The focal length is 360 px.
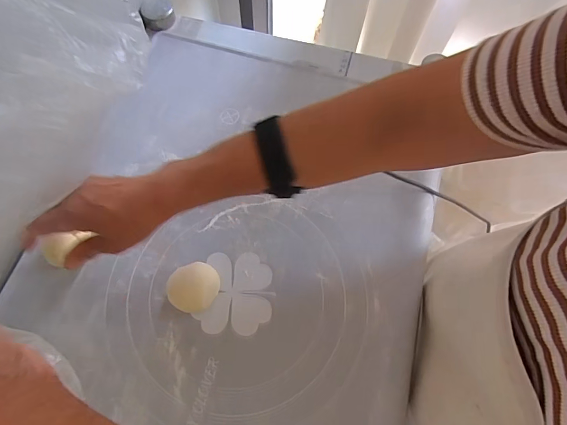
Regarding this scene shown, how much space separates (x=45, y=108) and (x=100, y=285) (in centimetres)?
23.5

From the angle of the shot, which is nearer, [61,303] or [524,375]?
[524,375]

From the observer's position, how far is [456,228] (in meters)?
0.806

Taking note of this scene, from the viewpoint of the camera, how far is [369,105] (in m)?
0.284

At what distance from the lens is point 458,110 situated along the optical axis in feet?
0.896

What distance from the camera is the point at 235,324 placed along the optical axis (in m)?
0.405

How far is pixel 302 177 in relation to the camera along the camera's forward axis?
311 millimetres

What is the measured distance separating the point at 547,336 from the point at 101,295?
41.4 centimetres

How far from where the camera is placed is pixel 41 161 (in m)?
0.251

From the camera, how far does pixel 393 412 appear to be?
370mm

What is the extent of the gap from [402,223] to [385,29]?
33.1cm

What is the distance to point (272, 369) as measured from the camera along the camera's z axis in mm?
390

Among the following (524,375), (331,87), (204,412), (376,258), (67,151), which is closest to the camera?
(524,375)

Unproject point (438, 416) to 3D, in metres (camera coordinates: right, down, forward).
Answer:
(0.142, 0.188, 0.335)

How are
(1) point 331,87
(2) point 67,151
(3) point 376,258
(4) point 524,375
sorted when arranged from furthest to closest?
(1) point 331,87, (3) point 376,258, (2) point 67,151, (4) point 524,375

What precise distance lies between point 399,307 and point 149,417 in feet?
0.956

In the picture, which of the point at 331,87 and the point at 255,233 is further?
the point at 331,87

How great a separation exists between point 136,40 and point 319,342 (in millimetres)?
346

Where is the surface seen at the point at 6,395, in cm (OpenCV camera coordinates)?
(-14.3, 9.5, 18.1)

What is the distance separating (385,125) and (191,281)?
26.2 centimetres

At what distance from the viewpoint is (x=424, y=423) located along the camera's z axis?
1.205 ft

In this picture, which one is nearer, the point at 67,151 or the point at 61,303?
the point at 67,151

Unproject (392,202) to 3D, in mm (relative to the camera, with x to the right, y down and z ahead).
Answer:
(139, -13, 463)
